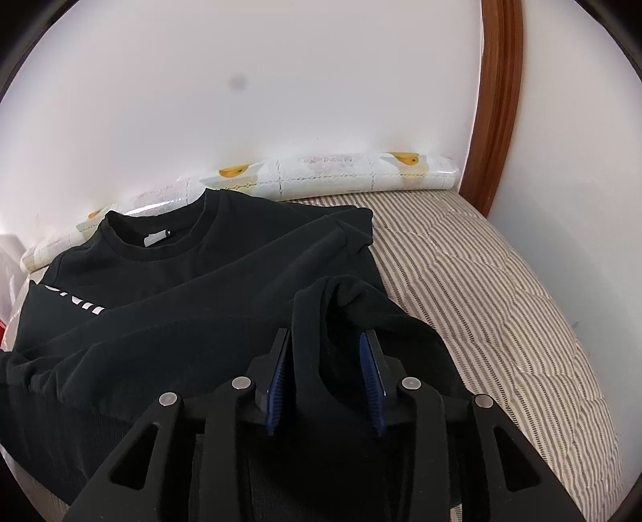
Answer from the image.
At what distance from the camera does the point at 393,245 appear? Answer in centimeters. Reply in plain English. -> 25.2 cm.
From the camera's point of view, is the point at 165,239 or the point at 447,143 farther away? Reply in plain English. -> The point at 447,143.
Depth estimate for the point at 130,312, please. Answer in centimeters. Reply in plain English. -> I'd say 16.6 cm.
What's the distance to the point at 217,78 from the camera position? Answer in centimeters. Reply in plain English. -> The camera is 21.8 cm from the point at 217,78.
I'd like to know the distance between the point at 165,239 and the point at 367,70. Answer in centimeters. Reply in plain English. -> About 34.3 cm, straight-line.
What's the distance between the point at 447,143 and the point at 140,163? Answer in centimeters. Reply in plain English. -> Roughly 48.7 cm.
